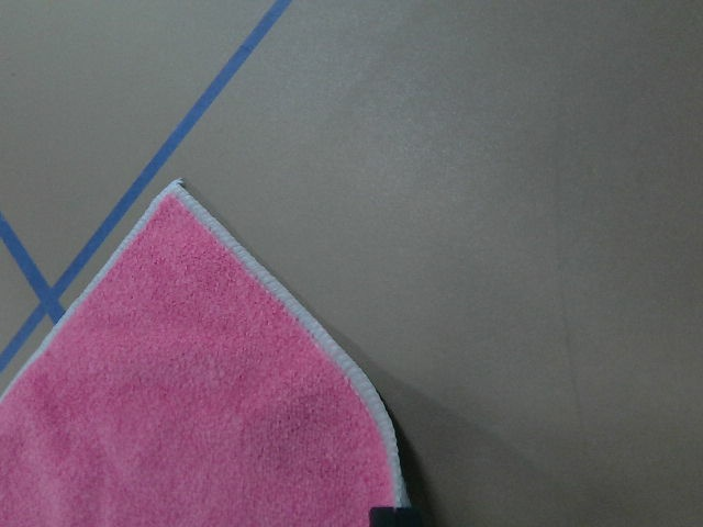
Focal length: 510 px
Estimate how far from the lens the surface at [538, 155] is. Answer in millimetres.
The camera is separated from the surface at [538, 155] by 203 millimeters.
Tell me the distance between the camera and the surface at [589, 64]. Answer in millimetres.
The surface at [589, 64] appears at a camera distance of 205 millimeters.
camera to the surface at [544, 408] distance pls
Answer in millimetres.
Measured from the camera, the surface at [544, 408] is 179 millimeters away.
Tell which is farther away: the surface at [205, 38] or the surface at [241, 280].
As for the surface at [205, 38] and the surface at [241, 280], the farther away is the surface at [205, 38].
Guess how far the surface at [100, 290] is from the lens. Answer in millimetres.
The estimated depth of the surface at [100, 290] from the camera is 279 millimeters.
